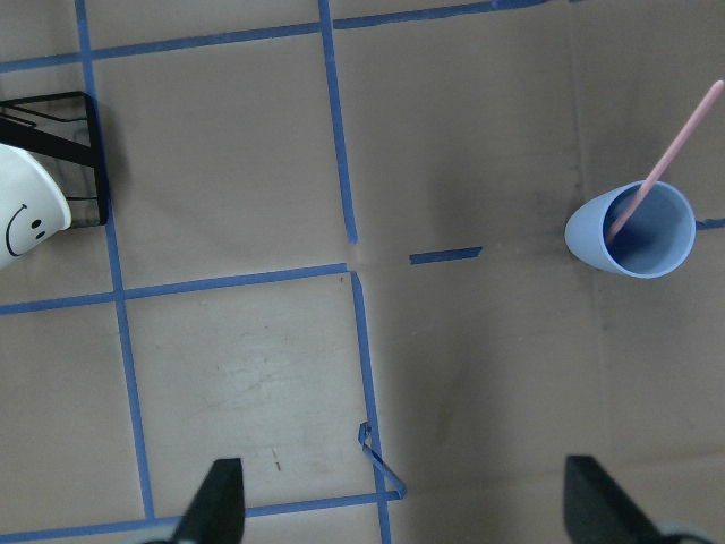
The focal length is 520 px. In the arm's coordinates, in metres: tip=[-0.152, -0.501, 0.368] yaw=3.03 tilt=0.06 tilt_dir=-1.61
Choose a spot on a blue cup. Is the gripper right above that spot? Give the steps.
Blue cup: at (655, 240)
Where the gripper would land: (379, 314)
Error right in the image ≈ 0.241 m
Error up in the image ≈ 0.072 m
Image right, in the arm's axes = (cos(yaw), sin(yaw)) = (cos(3.03), sin(3.03)) = (-0.994, 0.111)
Image up, in the arm's axes = (-sin(yaw), cos(yaw)) = (-0.111, -0.994)
Move = error right × image right + error up × image up = 0.241 × (-0.994, 0.111) + 0.072 × (-0.111, -0.994) = (-0.248, -0.045) m
Goal = tip + move = (-0.152, -0.501) + (-0.248, -0.045) = (-0.400, -0.546) m
Length of the move = √((-0.248)² + (-0.045)²) = 0.252 m
Lined up (within 0.02 m)? 0.252 ≥ 0.02, so no
